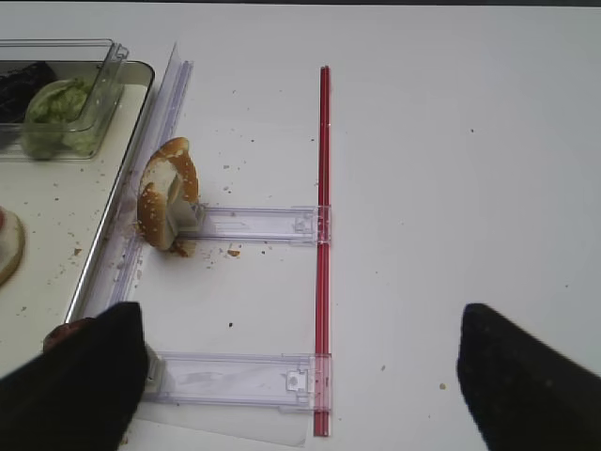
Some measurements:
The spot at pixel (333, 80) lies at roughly 0.533 m from the camera.
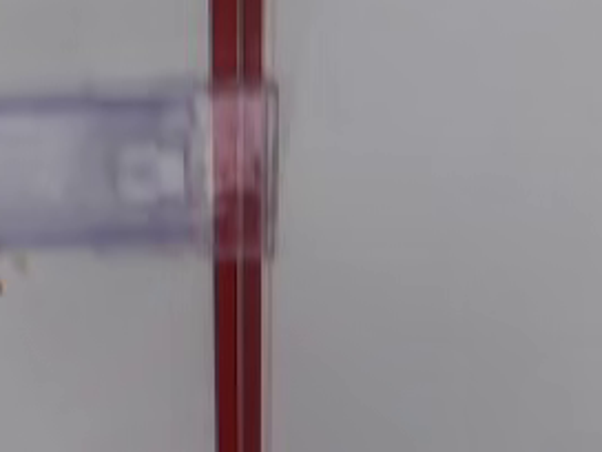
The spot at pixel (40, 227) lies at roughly 0.217 m from the camera.
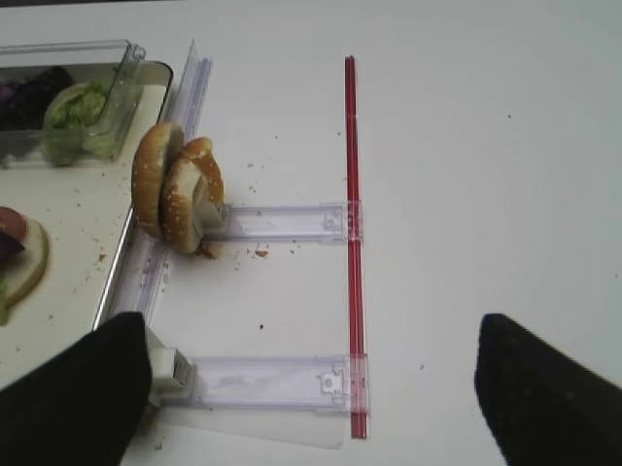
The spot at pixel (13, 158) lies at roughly 0.470 m from the camera.
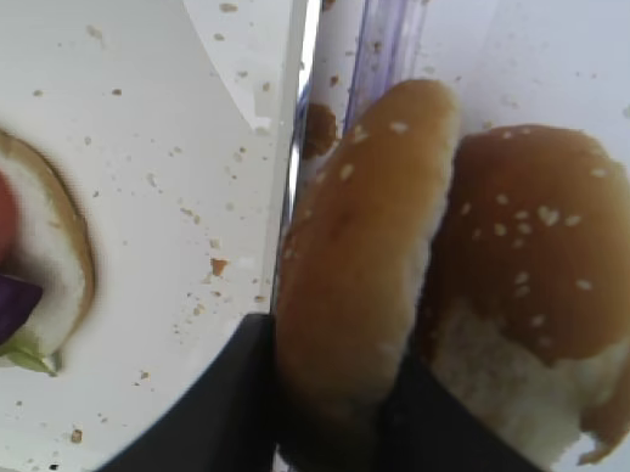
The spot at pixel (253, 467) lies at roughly 0.071 m from the camera.
